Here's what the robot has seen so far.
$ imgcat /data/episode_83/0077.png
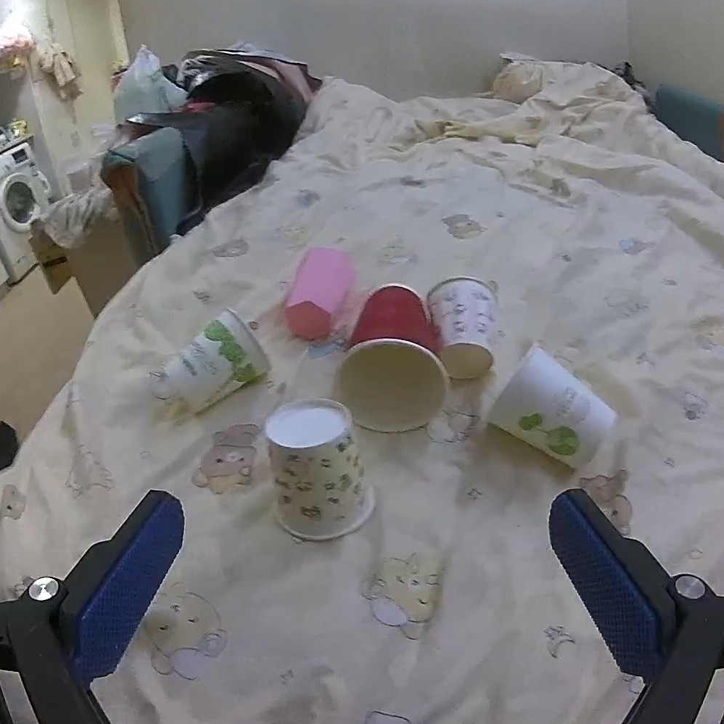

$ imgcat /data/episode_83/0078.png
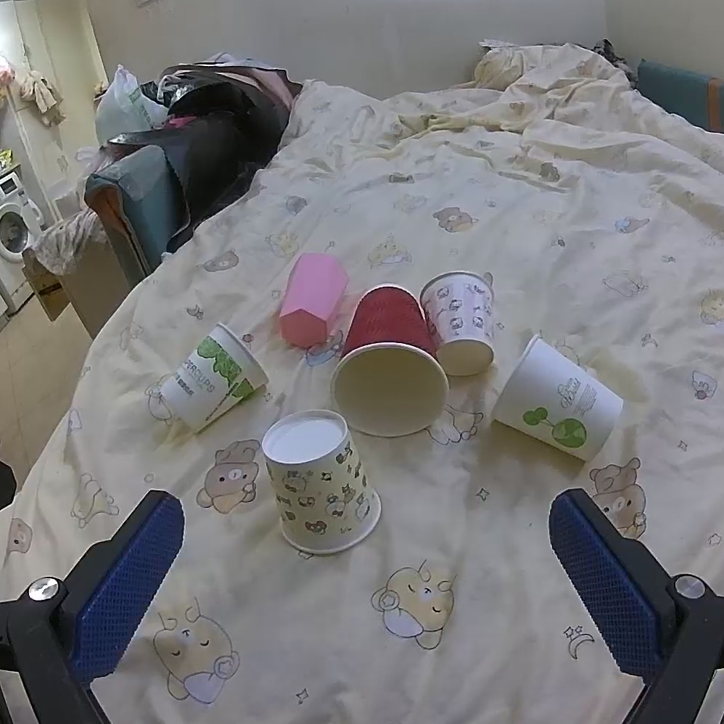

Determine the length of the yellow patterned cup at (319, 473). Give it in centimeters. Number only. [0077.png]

9

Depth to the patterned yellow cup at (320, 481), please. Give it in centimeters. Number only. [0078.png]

25

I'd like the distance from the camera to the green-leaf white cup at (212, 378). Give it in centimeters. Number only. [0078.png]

36

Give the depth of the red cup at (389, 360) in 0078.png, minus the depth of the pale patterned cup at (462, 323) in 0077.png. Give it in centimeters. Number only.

-6

